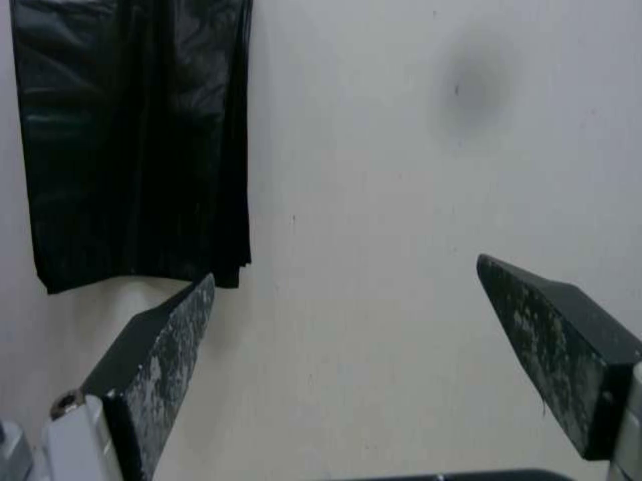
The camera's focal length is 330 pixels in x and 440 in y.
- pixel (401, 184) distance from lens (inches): 17
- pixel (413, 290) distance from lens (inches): 18
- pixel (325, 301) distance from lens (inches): 18
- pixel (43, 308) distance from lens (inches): 20
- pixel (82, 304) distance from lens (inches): 20
